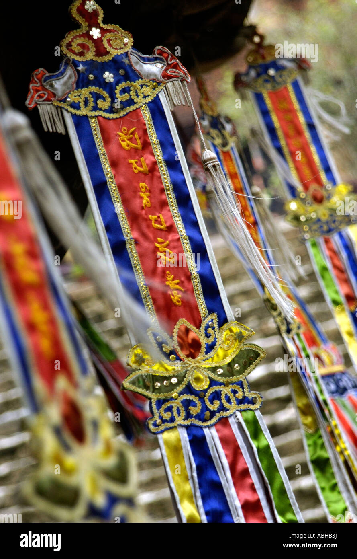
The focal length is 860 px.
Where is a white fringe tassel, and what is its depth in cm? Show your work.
Pixel: (242, 231)
Edge pixels: (203, 153), (289, 318)
Size in the image = √((289 - 203)² + (318 - 153)²) = 186 px
Real size ≈ 15.4 cm
Depth = focal length × real size / size in the image = 860 × 15.4 / 186 = 71.2 cm
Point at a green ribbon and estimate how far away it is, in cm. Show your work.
Pixel: (269, 468)
Edge pixels: (247, 410), (290, 522)
Size in the image = √((290 - 247)² + (522 - 410)²) = 120 px
Real size ≈ 9.3 cm
Depth = focal length × real size / size in the image = 860 × 9.3 / 120 = 66.7 cm
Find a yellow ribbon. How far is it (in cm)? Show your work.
Pixel: (180, 474)
Edge pixels: (168, 429), (192, 521)
Size in the image = √((192 - 168)² + (521 - 429)²) = 95 px
Real size ≈ 7.2 cm
Depth = focal length × real size / size in the image = 860 × 7.2 / 95 = 65.2 cm
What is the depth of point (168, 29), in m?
0.790
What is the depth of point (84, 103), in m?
0.687
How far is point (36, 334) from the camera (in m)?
0.472
